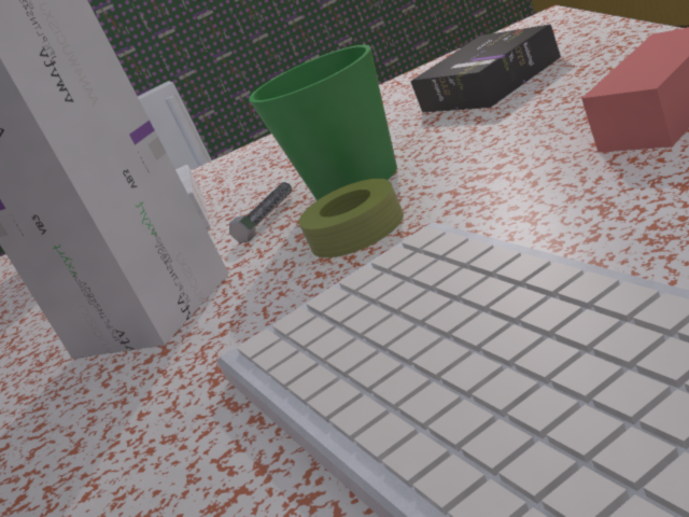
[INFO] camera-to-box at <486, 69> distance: 24 inches
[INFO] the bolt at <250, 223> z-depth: 22 inches
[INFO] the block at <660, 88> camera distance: 17 inches
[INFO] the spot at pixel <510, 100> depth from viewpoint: 24 inches
